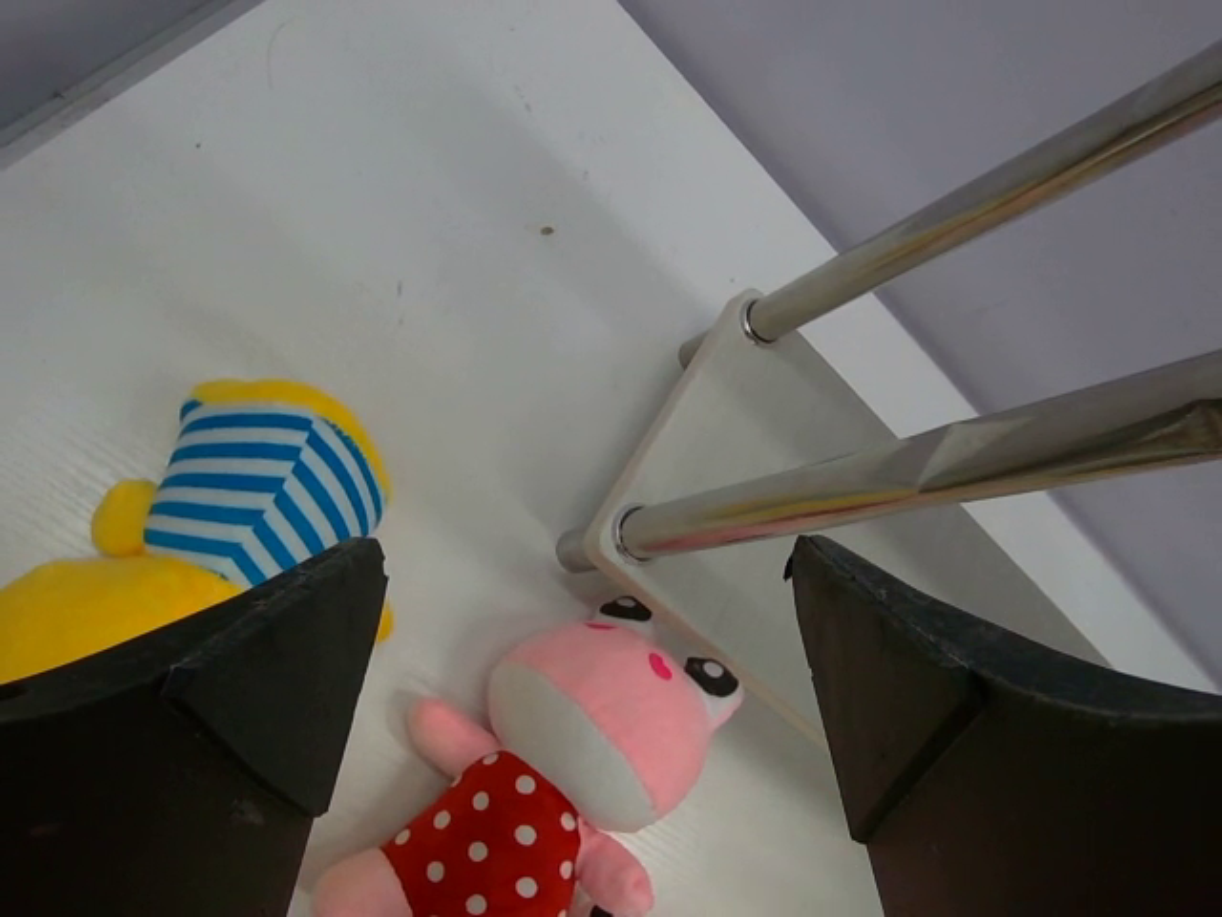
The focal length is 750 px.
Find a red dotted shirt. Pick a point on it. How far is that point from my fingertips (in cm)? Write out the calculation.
Where the fingertips would meet: pixel (587, 551), depth ≈ 14.9 cm
Red dotted shirt: pixel (493, 849), depth ≈ 30.3 cm
Forward = object depth - fingertip depth = 30.3 - 14.9 = 15.4 cm
Right of the fingertips ≈ -4.4 cm
Down from the fingertips ≈ 13.8 cm
Distance = √(forward² + right² + down²) = √(15.4² + (-4.4)² + 13.8²) = 21.1 cm
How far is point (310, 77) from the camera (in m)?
0.396
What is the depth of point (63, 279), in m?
0.319
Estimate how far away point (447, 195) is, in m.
0.424
